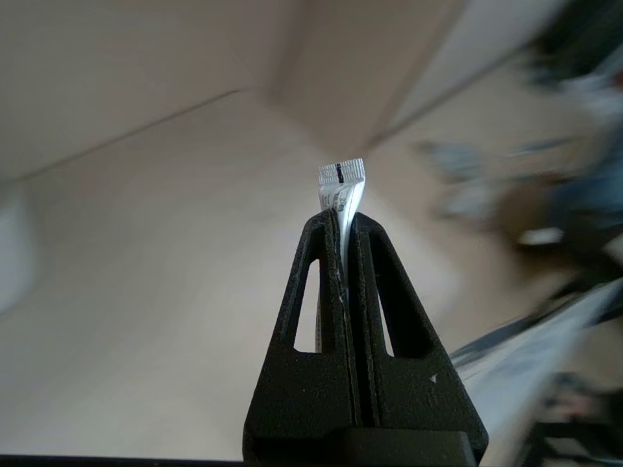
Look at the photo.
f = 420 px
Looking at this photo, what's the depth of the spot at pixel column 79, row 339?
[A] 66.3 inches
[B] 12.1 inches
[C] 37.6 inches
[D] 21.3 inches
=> B
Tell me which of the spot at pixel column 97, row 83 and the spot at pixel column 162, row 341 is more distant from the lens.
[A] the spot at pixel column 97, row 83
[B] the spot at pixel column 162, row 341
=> A
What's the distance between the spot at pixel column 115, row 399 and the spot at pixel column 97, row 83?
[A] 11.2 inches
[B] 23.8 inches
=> A
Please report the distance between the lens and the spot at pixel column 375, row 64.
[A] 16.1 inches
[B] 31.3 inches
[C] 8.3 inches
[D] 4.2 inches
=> A
